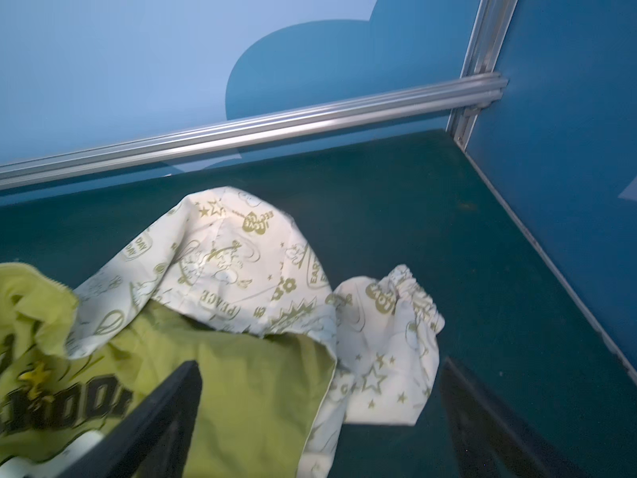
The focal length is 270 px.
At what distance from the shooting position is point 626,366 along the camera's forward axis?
267 mm

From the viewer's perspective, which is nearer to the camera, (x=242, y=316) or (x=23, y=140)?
(x=242, y=316)

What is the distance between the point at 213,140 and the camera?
40.2 centimetres

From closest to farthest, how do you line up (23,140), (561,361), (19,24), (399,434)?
(399,434) → (561,361) → (19,24) → (23,140)

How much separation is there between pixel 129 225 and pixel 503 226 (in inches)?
22.22

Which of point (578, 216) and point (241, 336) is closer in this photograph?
point (241, 336)

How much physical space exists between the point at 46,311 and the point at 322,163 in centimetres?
39.5

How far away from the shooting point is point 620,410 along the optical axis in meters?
0.25

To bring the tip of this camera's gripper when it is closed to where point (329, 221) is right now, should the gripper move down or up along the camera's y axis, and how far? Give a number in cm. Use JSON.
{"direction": "up", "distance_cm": 7.1}

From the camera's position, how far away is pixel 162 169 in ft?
1.58

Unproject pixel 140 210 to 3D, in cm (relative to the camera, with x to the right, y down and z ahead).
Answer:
(-30.5, -4.6, 45.0)

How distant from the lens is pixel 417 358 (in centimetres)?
26.5

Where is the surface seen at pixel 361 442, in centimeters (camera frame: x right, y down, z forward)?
(3.8, 17.0, 25.2)

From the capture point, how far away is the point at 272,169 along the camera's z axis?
18.69 inches

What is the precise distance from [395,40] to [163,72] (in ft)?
1.07

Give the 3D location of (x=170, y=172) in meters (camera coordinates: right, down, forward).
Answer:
(-0.276, -0.118, 0.490)

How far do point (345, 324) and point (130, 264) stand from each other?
255mm

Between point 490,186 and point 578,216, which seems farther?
point 490,186

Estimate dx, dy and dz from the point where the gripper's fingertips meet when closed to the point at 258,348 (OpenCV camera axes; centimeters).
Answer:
(-5.3, 5.0, 15.6)

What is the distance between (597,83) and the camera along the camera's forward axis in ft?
0.80

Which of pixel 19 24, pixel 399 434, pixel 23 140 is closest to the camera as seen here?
pixel 399 434

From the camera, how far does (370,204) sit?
16.05 inches

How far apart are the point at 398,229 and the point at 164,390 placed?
1.114ft

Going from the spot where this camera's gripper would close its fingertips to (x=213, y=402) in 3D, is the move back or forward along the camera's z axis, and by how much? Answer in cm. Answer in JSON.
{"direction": "forward", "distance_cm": 12.2}

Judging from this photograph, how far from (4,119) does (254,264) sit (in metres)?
0.44

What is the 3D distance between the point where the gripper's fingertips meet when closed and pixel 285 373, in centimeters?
15.4

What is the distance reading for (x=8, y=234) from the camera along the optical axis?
450mm
